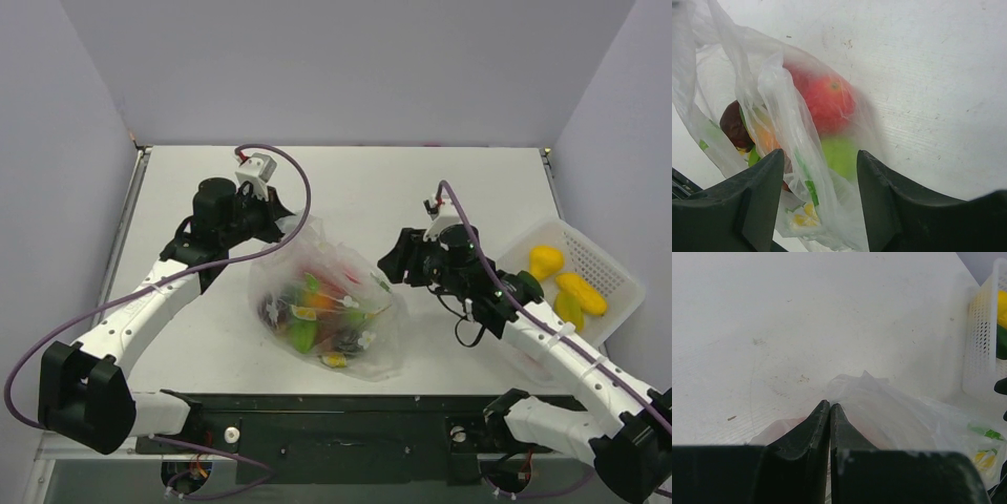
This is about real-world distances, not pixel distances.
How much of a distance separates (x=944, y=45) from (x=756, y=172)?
0.310 metres

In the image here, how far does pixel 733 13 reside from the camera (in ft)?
1.610

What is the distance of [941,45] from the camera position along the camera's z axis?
31.8 centimetres

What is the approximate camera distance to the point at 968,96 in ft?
0.976

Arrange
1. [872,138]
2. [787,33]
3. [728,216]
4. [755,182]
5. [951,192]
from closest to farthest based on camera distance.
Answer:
1. [728,216]
2. [755,182]
3. [951,192]
4. [872,138]
5. [787,33]

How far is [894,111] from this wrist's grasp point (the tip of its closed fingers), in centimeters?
20.6

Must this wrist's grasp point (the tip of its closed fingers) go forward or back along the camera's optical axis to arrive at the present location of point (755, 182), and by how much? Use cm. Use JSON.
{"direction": "back", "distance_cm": 6.2}

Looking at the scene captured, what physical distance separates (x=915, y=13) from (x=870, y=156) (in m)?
0.290

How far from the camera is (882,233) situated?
0.090 meters

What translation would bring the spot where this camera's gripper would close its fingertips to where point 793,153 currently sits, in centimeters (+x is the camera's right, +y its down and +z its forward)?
(-2.5, 0.4, 3.4)

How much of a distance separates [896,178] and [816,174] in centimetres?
9.3

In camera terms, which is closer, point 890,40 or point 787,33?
point 890,40

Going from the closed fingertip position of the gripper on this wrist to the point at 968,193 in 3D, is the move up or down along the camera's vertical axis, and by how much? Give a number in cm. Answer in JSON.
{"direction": "down", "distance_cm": 6.3}

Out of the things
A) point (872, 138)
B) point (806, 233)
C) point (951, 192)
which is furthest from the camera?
point (872, 138)

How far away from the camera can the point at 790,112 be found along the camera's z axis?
0.185 metres

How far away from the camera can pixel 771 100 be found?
19.3 centimetres

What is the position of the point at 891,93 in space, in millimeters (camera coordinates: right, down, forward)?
(75, -47, 334)

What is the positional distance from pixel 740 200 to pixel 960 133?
0.952ft

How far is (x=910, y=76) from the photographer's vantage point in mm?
328

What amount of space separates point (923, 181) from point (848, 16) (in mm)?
281

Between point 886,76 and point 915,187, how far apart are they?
0.274m

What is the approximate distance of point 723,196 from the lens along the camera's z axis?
0.226 ft

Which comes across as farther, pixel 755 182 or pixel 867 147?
pixel 867 147

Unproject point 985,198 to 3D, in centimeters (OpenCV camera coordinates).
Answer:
(2.5, 1.2, 4.0)

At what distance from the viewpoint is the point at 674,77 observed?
16.6cm

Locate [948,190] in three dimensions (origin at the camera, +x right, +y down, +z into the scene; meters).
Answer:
(0.135, 0.080, 0.291)

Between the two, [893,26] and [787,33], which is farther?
[787,33]
